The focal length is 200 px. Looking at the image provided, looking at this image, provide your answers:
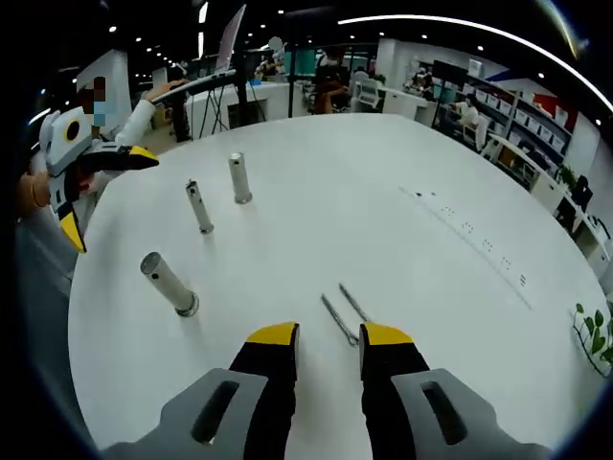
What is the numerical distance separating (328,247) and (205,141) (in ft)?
1.48

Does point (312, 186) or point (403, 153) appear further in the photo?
point (403, 153)

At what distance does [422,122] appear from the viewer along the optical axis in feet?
9.62

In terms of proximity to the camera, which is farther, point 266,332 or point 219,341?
point 219,341

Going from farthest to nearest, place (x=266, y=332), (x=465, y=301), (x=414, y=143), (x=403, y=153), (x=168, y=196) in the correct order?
1. (x=414, y=143)
2. (x=403, y=153)
3. (x=168, y=196)
4. (x=465, y=301)
5. (x=266, y=332)

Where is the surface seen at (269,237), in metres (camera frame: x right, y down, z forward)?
(-0.053, 0.004, 0.212)

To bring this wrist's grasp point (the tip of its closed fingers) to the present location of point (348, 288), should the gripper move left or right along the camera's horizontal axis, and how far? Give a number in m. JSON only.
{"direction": "right", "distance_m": 0.021}

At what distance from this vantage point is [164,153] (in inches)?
15.32

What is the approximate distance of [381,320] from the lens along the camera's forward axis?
0.506 feet

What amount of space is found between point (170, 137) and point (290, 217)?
423.1cm

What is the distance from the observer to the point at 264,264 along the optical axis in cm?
18.8

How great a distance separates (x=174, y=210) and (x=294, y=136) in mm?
315

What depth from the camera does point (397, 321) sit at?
0.15 meters

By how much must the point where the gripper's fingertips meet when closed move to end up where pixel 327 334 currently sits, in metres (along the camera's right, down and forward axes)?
(0.002, 0.017, 0.019)

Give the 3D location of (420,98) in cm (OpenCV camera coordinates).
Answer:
(177.2, -239.4, 267.1)

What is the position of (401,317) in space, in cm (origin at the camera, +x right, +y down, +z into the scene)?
(7.1, 7.3, 15.6)

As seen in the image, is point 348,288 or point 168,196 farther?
point 168,196

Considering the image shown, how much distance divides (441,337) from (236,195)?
27.8cm

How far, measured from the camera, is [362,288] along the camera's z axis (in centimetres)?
17.5

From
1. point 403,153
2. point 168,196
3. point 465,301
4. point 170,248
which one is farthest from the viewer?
point 403,153

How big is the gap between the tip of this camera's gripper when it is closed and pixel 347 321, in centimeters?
3.4

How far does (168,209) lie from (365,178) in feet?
1.01

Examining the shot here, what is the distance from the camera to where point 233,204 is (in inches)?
9.75

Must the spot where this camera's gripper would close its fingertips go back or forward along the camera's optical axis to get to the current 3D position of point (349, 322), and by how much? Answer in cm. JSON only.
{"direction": "forward", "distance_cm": 2.7}

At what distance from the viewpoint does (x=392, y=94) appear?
2.53 metres

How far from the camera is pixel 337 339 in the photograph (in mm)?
142

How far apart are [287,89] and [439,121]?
10.153ft
